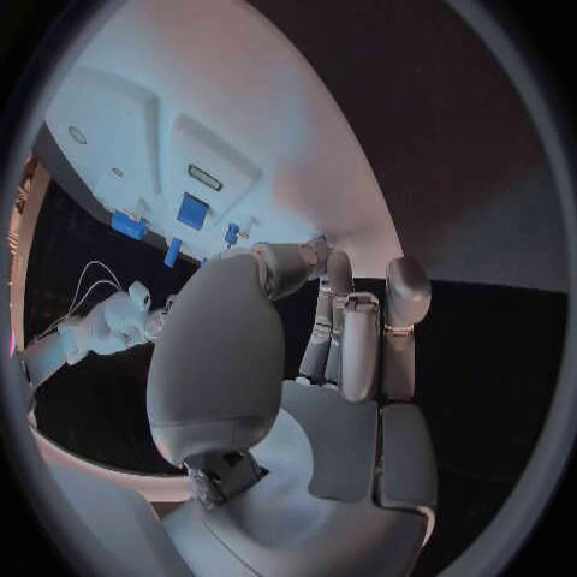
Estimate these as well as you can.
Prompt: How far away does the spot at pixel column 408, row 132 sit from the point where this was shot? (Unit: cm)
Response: The camera is 4.7 centimeters from the spot at pixel column 408, row 132.

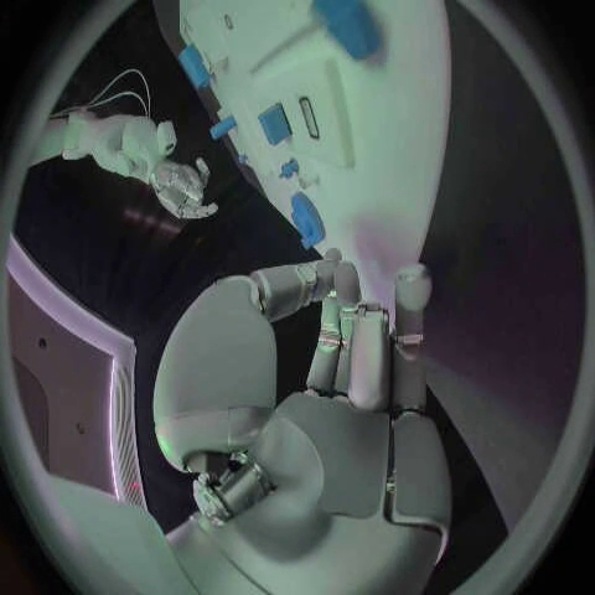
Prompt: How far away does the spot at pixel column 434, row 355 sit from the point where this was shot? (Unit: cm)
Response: The camera is 12.7 centimeters from the spot at pixel column 434, row 355.

